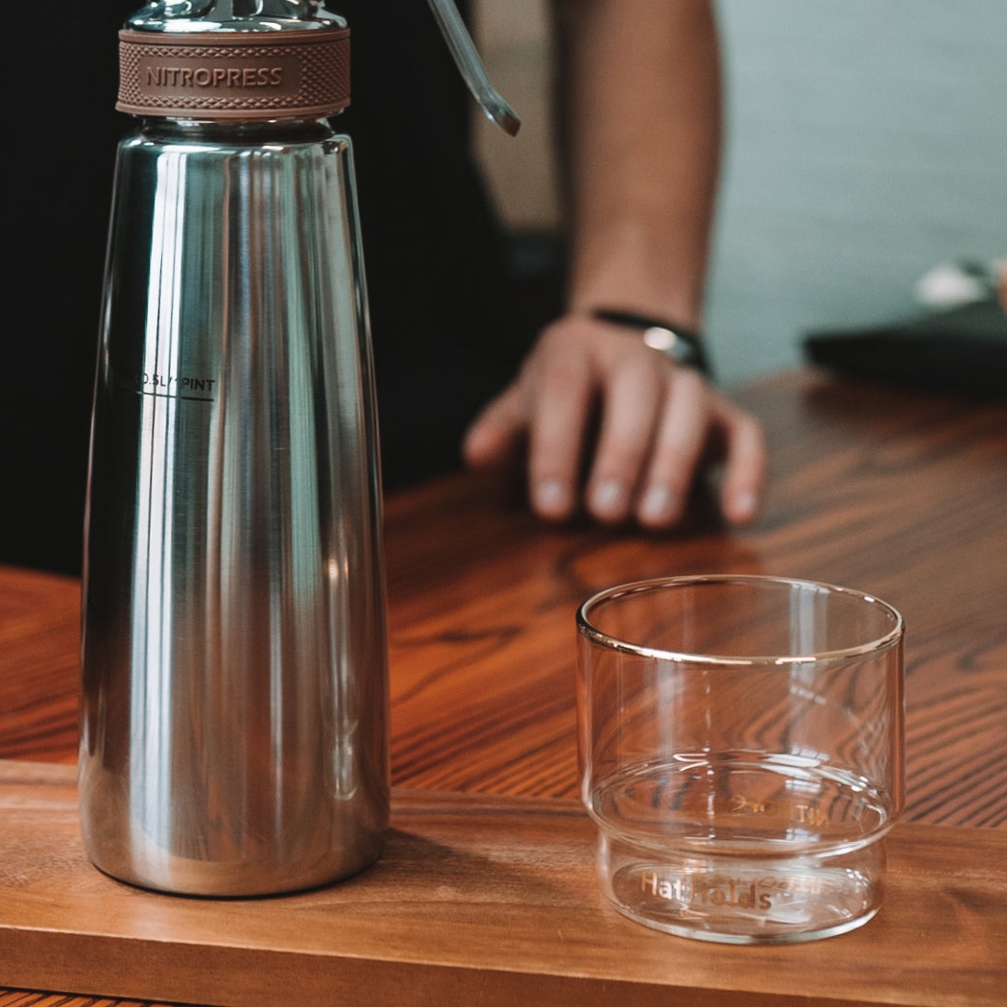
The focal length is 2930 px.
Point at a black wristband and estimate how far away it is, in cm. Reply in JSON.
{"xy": [663, 338], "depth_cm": 120.0}
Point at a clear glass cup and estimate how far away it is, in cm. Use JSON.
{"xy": [741, 751], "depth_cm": 74.8}
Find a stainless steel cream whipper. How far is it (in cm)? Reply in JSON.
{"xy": [239, 305], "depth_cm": 72.2}
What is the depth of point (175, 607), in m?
0.73
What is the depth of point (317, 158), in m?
0.73
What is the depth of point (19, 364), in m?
1.32
